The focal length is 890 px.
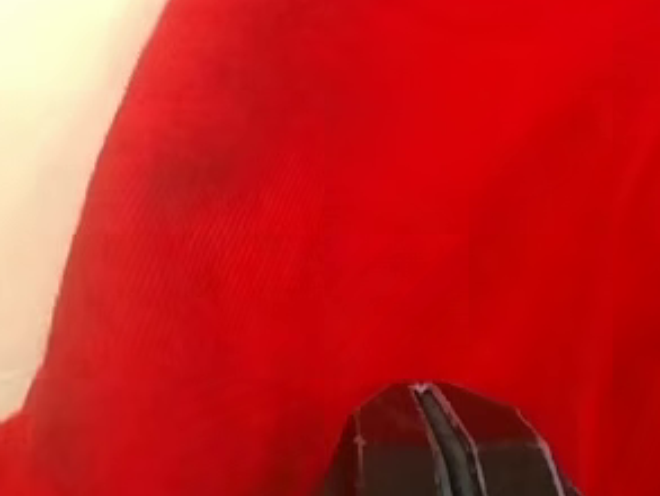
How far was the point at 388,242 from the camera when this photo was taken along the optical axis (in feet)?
0.322

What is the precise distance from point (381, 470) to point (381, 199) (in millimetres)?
38

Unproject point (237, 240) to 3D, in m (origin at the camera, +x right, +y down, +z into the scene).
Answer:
(-0.009, -0.001, 0.088)

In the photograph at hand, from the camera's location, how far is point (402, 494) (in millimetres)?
66

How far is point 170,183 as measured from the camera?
0.088 meters

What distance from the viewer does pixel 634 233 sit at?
0.112 metres

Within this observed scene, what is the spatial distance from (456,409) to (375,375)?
1.6 centimetres

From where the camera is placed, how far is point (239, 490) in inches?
3.07

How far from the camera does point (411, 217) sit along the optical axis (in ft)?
0.329

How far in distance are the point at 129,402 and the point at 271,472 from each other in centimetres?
1.4

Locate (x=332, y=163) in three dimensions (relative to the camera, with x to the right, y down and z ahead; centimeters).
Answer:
(0.0, -0.9, 9.7)

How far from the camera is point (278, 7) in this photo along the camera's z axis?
0.324 ft

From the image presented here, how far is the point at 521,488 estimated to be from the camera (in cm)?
6.8

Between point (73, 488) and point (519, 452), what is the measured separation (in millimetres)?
37

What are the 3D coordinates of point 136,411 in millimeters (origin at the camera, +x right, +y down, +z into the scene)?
(-17, 14, 77)

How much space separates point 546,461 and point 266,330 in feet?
0.097

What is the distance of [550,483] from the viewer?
0.069 m

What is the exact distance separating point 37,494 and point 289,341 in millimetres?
28
